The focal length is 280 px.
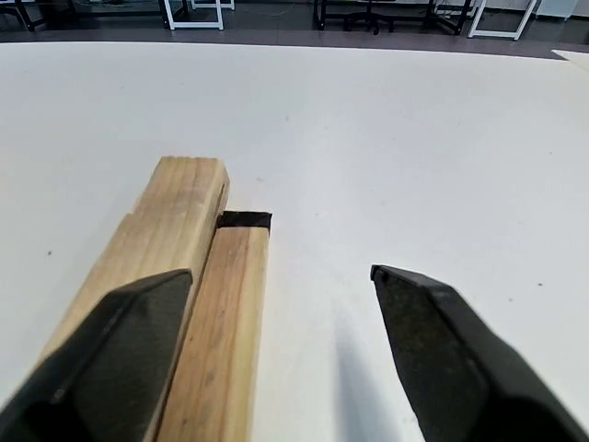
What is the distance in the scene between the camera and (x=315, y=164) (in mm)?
192

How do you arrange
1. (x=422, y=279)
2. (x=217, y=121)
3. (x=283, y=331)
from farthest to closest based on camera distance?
(x=217, y=121) > (x=283, y=331) > (x=422, y=279)

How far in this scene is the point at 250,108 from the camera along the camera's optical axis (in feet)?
0.784

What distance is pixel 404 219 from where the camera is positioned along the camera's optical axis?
159mm

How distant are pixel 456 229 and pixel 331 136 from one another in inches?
4.37

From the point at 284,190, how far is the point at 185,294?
10.1cm

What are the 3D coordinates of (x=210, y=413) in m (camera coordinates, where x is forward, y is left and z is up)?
(0.084, 0.024, -0.052)

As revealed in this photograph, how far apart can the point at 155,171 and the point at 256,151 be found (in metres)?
0.075

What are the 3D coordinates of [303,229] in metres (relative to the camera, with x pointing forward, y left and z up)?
(0.153, -0.006, 0.007)

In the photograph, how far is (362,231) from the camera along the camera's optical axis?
153 millimetres

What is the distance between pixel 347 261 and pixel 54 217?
166 mm

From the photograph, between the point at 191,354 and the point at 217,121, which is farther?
the point at 217,121

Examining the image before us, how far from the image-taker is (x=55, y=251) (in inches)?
5.64

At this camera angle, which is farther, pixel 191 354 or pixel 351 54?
pixel 351 54

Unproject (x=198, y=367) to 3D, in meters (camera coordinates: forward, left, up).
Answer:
(0.093, 0.031, -0.042)

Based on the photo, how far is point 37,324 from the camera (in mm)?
118

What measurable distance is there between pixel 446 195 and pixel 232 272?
140 millimetres

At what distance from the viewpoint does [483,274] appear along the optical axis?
13.9 centimetres

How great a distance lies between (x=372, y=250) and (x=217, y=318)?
0.084 meters

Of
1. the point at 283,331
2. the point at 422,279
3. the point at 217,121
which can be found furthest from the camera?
the point at 217,121

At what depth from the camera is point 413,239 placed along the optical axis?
0.489 feet

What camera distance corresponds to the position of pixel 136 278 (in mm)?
104

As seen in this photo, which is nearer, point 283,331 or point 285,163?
point 283,331
